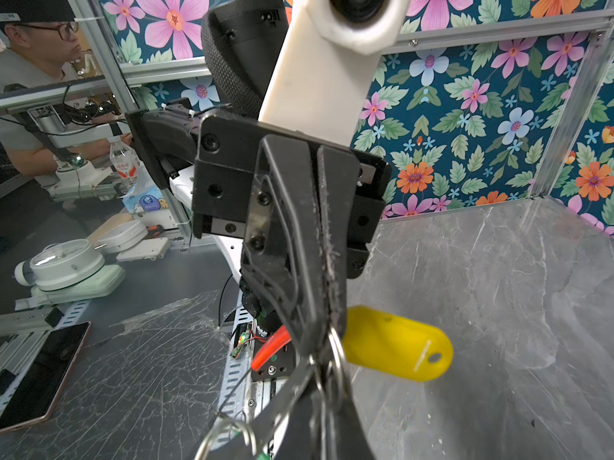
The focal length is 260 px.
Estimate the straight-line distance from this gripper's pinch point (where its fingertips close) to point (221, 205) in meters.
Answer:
0.085

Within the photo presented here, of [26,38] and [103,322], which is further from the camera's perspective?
[26,38]

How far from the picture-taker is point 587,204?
2.001ft

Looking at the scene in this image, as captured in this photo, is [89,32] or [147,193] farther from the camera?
[147,193]

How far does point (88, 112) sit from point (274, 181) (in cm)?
77.8

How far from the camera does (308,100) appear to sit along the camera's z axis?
124mm

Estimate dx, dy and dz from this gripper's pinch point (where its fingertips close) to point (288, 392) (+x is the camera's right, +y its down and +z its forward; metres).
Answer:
(-0.010, -0.004, -0.021)

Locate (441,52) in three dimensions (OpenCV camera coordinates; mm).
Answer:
(295, -364, 538)

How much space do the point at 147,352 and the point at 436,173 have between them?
2.530 ft

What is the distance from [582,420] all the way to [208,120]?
537 millimetres

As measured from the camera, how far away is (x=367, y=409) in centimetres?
37.5

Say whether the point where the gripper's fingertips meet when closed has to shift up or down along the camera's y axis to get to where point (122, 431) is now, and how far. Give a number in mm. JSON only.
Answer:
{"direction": "down", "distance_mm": 224}

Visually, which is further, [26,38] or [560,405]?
[26,38]

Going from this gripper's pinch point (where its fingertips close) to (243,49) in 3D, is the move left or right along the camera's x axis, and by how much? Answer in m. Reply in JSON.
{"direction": "left", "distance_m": 0.046}

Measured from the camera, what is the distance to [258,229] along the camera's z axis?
0.406ft

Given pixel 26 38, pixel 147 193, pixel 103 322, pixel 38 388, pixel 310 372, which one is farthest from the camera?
pixel 26 38

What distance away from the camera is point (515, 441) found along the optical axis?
32.3 centimetres

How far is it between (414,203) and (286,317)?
0.752 m

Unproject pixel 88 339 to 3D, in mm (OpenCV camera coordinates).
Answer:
(-418, 195, 530)

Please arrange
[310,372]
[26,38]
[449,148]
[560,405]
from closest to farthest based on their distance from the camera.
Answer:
[310,372] < [560,405] < [449,148] < [26,38]

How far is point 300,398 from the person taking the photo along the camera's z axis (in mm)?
73

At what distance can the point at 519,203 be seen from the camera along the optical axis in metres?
0.675

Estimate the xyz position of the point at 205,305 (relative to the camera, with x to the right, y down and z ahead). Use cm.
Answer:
(-20.7, 14.5, 55.0)

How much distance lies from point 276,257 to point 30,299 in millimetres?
736

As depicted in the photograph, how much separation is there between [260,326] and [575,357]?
503 mm

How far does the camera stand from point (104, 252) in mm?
666

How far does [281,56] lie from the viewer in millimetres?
114
